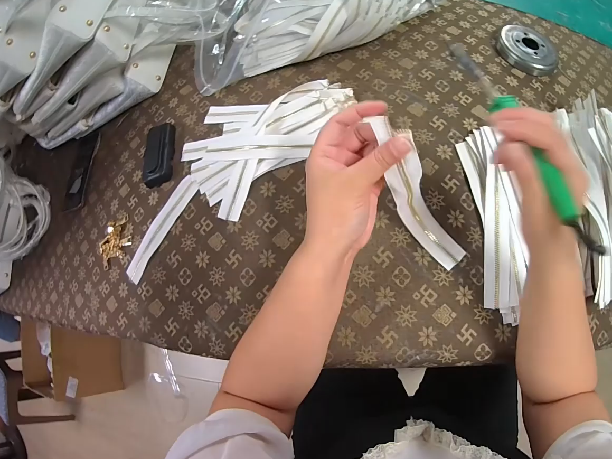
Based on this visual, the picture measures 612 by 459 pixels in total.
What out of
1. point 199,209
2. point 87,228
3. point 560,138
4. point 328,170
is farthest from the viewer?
point 87,228

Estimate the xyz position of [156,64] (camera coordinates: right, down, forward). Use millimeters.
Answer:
(-295, -322, 525)

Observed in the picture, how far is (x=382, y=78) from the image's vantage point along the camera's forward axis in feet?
1.434

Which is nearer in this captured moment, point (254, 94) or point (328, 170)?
point (328, 170)

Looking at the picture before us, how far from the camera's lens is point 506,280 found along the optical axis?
31.8 centimetres

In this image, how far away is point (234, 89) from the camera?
49.0 cm

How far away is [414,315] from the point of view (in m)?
0.341

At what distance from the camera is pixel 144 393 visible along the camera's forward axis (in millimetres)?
1194

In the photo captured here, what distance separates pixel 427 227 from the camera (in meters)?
0.341

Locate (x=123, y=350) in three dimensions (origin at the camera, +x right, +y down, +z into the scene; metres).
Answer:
(-0.857, 0.529, 1.248)

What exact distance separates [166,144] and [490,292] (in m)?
0.495

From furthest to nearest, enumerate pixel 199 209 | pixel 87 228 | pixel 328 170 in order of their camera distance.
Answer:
pixel 87 228, pixel 199 209, pixel 328 170

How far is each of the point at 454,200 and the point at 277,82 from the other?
0.318 metres

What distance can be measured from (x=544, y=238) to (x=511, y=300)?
156 millimetres

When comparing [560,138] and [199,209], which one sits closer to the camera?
[560,138]

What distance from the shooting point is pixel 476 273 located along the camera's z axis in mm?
338

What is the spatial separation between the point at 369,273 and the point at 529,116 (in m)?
0.243

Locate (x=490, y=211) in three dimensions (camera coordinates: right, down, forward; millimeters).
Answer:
(219, -26, 344)

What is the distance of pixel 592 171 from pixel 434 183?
221 millimetres

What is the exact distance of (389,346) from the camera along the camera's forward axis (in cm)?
33.7

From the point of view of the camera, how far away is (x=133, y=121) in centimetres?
53.8

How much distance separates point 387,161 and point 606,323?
1.219 ft

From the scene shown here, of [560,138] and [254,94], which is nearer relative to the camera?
[560,138]
